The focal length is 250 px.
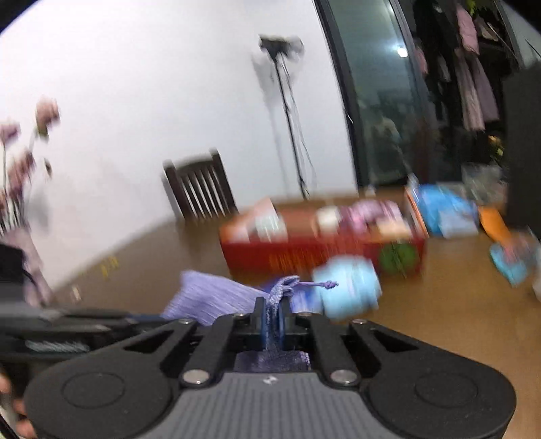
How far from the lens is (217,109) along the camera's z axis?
1.312m

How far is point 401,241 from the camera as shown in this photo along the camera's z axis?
302mm

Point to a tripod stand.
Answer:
(287,111)

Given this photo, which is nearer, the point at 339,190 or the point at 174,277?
the point at 174,277

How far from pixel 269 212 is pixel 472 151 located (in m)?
3.334

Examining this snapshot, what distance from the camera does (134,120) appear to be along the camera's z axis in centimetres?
83.1

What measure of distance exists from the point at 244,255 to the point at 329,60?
5.989ft

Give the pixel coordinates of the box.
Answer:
(304,250)

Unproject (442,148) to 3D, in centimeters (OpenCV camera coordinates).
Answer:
(226.8, -127.5, 258.1)

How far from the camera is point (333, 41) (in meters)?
1.432

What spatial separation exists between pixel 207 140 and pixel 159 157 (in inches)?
14.33

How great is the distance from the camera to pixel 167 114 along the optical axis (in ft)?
3.247

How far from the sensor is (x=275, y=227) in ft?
1.590

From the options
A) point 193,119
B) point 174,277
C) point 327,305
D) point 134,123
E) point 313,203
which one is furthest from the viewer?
point 193,119

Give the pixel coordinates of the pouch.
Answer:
(210,297)

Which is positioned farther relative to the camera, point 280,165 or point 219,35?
point 280,165

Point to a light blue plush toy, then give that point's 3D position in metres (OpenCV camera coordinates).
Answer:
(351,287), at (0.093, 0.050, 0.277)

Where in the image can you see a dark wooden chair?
[200, 188]

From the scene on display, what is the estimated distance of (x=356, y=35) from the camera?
53.91 inches

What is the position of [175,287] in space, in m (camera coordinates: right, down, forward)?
(-0.176, 0.080, 0.435)

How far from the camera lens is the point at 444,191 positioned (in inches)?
16.46

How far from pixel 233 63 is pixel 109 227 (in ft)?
4.557
